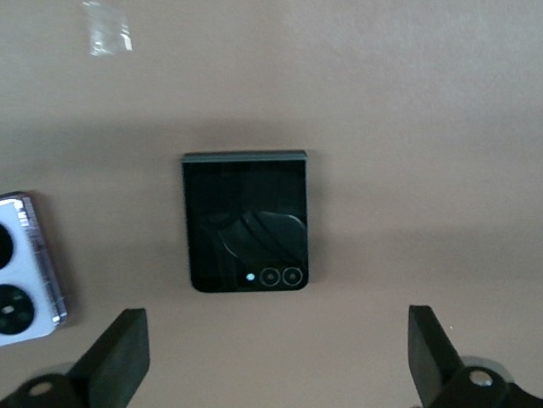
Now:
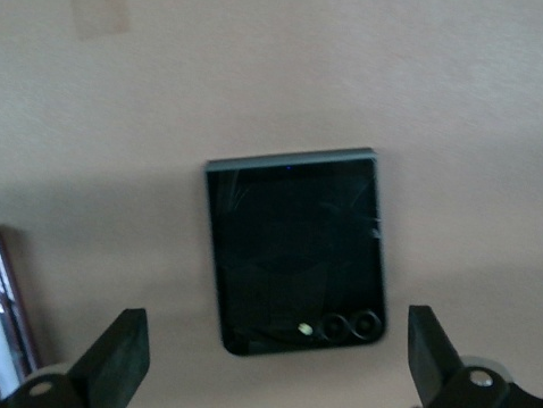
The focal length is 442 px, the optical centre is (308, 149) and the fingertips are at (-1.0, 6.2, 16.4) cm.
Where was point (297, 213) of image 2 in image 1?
[248, 195]
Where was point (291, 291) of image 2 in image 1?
[241, 250]
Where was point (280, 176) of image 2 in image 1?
[237, 169]
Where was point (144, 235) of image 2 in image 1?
[136, 204]
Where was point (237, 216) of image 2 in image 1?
[205, 195]
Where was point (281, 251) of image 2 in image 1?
[235, 222]
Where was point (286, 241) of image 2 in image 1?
[240, 215]
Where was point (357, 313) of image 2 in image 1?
[287, 268]
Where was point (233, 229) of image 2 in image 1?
[202, 204]
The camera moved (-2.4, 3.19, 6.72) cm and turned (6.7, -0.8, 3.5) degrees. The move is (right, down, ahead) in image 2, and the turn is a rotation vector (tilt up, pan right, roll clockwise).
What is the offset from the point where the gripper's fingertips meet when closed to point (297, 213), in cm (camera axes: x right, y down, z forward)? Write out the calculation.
Same point in image 1: (248, 195)
Lens distortion: small
Corrected for the turn = (248, 195) rotated by (-6.7, 0.8, -3.5) degrees = (258, 251)
Shift in x = 258 − 297 = -39 px
Pixels from centre = 258 − 308 = -50 px
Depth = (focal length × move right − pixels from centre × move ahead) / shift = (442 × (-2.4) − (-50) × 6.72) / (-39) = (-1060.8 − (-336)) / (-39) = -724.8 / (-39) = 18.6 cm
Right of the camera = (x − centre x) × depth / focal length = (297 − 308) × 18.6 / 442 = -0.5 cm
Down from the camera = (y − centre y) × depth / focal length = (213 − 149) × 18.6 / 442 = 2.7 cm
From the fingertips = (right, down, depth) − fingertips = (-0.5, 2.7, 18.6) − (-1.0, 6.2, 16.4) = (0.5, -3.5, 2.2) cm
Between the fingers? no
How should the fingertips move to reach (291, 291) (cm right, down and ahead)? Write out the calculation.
Same point in image 1: (241, 250)
Lens distortion: small
Corrected for the turn = (241, 250) rotated by (-6.7, 0.8, -3.5) degrees = (253, 310)
Shift in x = 253 − 291 = -38 px
Pixels from centre = 253 − 308 = -55 px
Depth = (focal length × move right − pixels from centre × move ahead) / shift = (442 × (-2.4) − (-55) × 6.72) / (-38) = (-1060.8 − (-369.6)) / (-38) = -691.2 / (-38) = 18.2 cm
Right of the camera = (x − centre x) × depth / focal length = (291 − 308) × 18.2 / 442 = -0.7 cm
Down from the camera = (y − centre y) × depth / focal length = (291 − 149) × 18.2 / 442 = 5.8 cm
From the fingertips = (right, down, depth) − fingertips = (-0.7, 5.8, 18.2) − (-1.0, 6.2, 16.4) = (0.3, -0.4, 1.8) cm
Between the fingers? no
